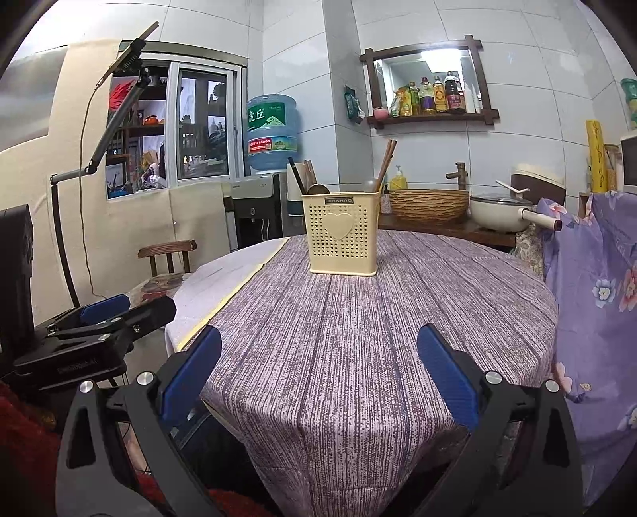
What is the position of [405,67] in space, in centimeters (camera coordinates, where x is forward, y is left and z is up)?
(107.8, -51.5, 114.4)

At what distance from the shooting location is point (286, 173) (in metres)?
1.054

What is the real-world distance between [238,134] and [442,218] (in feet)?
3.767

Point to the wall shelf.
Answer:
[432, 117]

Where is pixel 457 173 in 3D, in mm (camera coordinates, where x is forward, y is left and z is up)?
(1047, -696, 419)

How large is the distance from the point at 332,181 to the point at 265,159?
13.57 inches

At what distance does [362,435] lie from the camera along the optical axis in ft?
0.484

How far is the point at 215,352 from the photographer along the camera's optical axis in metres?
0.101

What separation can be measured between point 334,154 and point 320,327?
39.48 inches

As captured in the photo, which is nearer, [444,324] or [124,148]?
[444,324]

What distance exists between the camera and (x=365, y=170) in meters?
1.336

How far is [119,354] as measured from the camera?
79mm

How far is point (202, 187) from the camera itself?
3.555 ft

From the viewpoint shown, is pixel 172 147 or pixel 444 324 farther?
pixel 172 147

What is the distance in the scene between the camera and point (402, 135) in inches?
49.17

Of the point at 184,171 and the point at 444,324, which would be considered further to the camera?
the point at 184,171

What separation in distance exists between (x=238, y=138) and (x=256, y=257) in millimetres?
948

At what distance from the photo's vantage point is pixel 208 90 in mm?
1038
